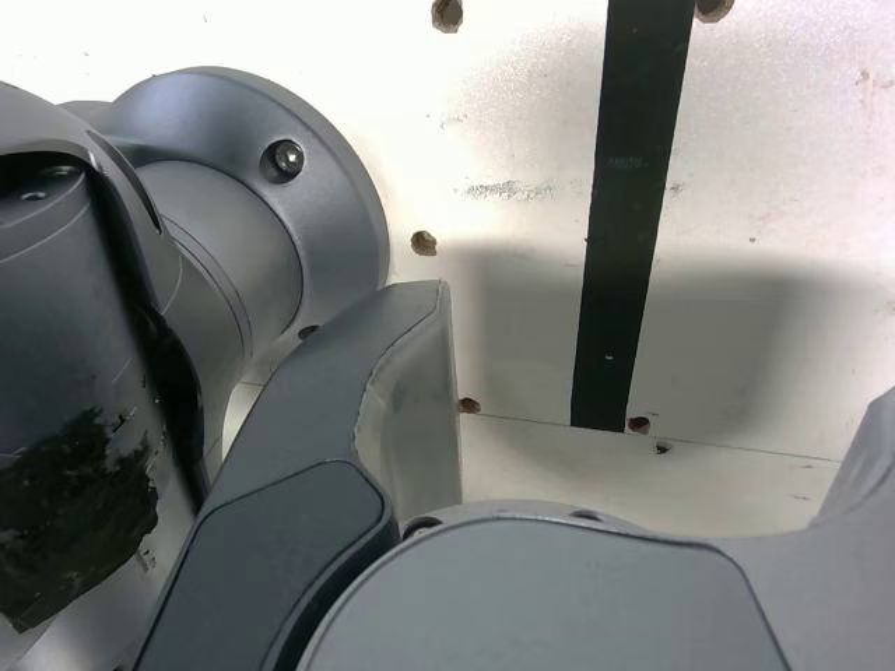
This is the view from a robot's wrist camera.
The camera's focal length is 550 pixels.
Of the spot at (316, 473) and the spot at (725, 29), the spot at (725, 29) is lower.
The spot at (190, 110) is 1.6 cm above the table.
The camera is 16.0 cm above the table.
